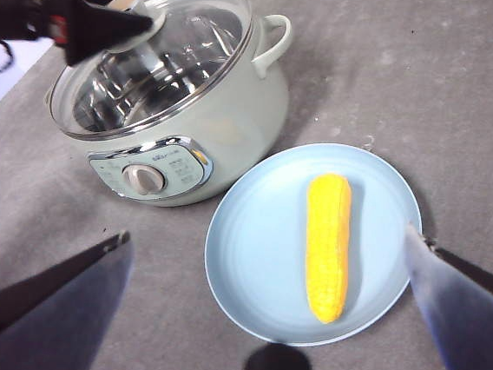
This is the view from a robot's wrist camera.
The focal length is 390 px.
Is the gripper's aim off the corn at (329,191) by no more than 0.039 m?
No
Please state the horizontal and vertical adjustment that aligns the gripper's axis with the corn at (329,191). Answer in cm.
5.3 cm to the right; 7.7 cm down
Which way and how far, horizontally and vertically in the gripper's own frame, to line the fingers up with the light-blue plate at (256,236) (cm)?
1.5 cm to the left; 13.6 cm down
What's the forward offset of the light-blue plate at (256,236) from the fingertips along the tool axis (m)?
0.226 m
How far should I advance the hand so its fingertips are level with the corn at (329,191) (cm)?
20.6 cm
